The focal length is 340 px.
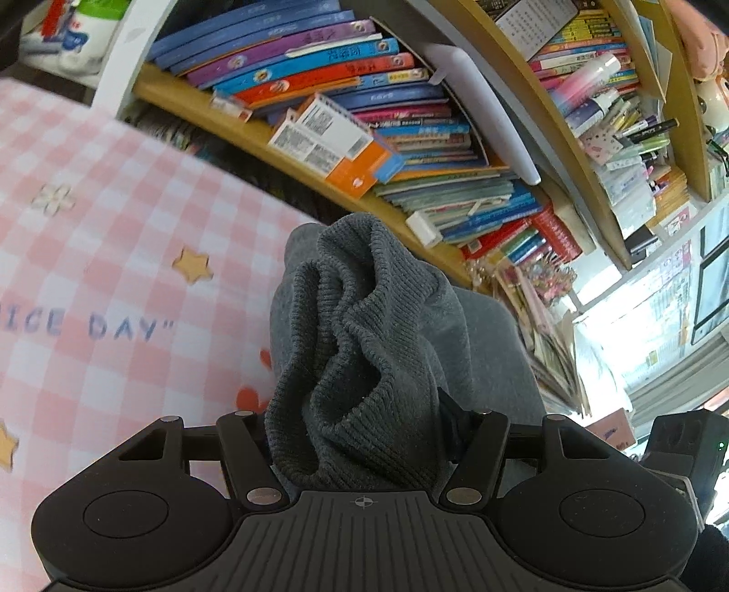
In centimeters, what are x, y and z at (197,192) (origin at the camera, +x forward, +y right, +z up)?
(28.9, -16.2, 11.9)

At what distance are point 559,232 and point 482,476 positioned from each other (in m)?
0.697

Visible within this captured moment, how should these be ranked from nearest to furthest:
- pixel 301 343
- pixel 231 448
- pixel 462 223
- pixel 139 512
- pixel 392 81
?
pixel 139 512 → pixel 231 448 → pixel 301 343 → pixel 392 81 → pixel 462 223

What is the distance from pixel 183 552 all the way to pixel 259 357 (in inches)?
8.21

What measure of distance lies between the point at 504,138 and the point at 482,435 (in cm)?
37.7

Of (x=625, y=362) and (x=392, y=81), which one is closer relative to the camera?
(x=392, y=81)

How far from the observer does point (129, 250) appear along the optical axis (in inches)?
8.14

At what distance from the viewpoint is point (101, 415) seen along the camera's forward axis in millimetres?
141

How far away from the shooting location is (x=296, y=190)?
43.8 cm

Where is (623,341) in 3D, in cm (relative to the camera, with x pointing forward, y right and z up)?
(160.9, 153.4, -15.3)

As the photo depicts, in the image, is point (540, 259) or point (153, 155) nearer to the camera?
point (153, 155)

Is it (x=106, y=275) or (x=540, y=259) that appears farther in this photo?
(x=540, y=259)

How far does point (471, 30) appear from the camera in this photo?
29.1 centimetres

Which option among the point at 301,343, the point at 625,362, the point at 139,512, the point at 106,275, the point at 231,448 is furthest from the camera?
the point at 625,362

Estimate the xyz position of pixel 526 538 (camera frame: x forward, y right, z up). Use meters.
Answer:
(0.045, 0.028, -0.039)

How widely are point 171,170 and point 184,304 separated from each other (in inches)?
6.27

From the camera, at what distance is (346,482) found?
9.3cm

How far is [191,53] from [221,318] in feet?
1.094

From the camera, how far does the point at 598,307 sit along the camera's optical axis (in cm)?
66.4

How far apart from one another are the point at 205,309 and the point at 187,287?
0.074 ft

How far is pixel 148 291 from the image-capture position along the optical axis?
0.204 meters

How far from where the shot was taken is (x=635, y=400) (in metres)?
2.420

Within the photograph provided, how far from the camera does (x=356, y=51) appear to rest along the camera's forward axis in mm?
320
